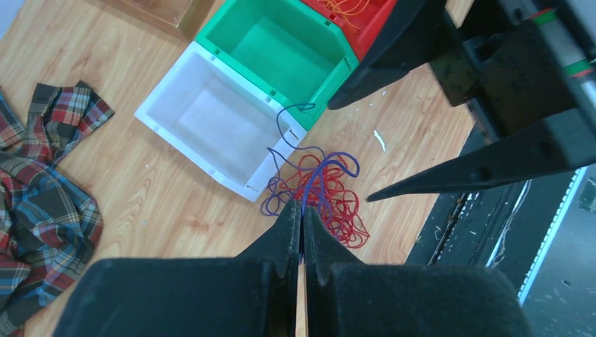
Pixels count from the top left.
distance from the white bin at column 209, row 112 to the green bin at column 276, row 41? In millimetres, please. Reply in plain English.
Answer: Roughly 147 mm.
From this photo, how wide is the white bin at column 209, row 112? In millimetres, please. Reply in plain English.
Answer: Around 119 mm, I'd say.
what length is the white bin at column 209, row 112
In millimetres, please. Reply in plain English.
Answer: It comes to about 173 mm.
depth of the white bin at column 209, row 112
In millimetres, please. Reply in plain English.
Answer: 451 mm, roughly.
